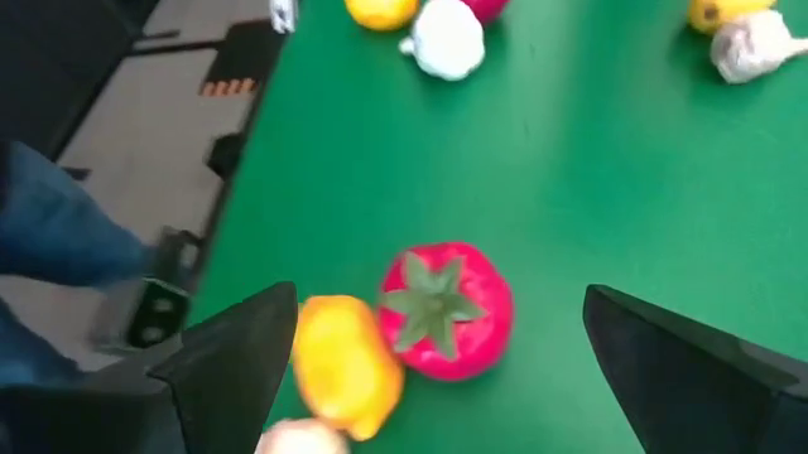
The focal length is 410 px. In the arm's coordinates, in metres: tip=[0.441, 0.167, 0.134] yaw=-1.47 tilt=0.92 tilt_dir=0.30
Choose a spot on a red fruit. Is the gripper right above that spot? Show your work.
Red fruit: at (445, 310)
Going straight down, the gripper lands at: (477, 375)
Gap right in the image ≈ -0.010 m
Gap up in the image ≈ 0.022 m
Image right, in the arm's axes = (cos(yaw), sin(yaw)) = (cos(-1.47), sin(-1.47)) = (0.101, -0.995)
Image up, in the arm's axes = (-sin(yaw), cos(yaw)) = (0.995, 0.101)
Move = gap right × image right + gap up × image up = -0.010 × (0.101, -0.995) + 0.022 × (0.995, 0.101) = (0.021, 0.012) m
New position = tip + move = (0.441, 0.167) + (0.021, 0.012) = (0.462, 0.179) m
Distance to move = √(0.021² + 0.012²) = 0.024 m
Lined up (within 0.02 m)? 0.024 ≥ 0.02, so no
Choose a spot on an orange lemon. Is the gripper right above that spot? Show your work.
Orange lemon: at (344, 367)
Going straight down, the gripper lands at: (477, 375)
Gap right in the image ≈ -0.062 m
Gap up in the image ≈ 0.003 m
Image right, in the arm's axes = (cos(yaw), sin(yaw)) = (cos(-1.47), sin(-1.47)) = (0.101, -0.995)
Image up, in the arm's axes = (-sin(yaw), cos(yaw)) = (0.995, 0.101)
Move = gap right × image right + gap up × image up = -0.062 × (0.101, -0.995) + 0.003 × (0.995, 0.101) = (-0.003, 0.062) m
New position = tip + move = (0.441, 0.167) + (-0.003, 0.062) = (0.438, 0.229) m
Distance to move = √((-0.003)² + 0.062²) = 0.062 m
Lined up (within 0.02 m)? 0.062 ≥ 0.02, so no
